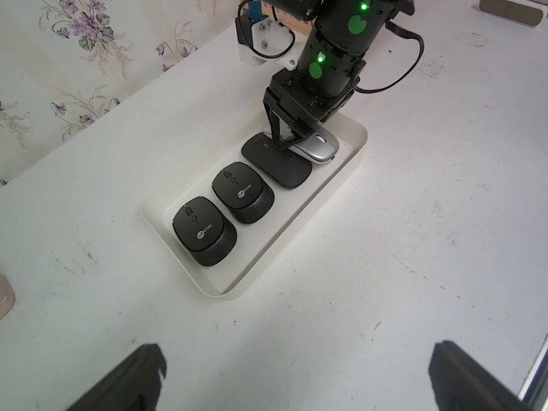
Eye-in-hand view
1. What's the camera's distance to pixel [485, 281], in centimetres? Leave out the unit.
27.5
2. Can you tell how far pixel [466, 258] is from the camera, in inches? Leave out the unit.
11.4
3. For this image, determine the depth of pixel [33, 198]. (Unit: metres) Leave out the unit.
0.492
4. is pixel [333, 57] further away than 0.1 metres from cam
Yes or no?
Yes
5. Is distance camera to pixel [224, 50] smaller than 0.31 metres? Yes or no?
No
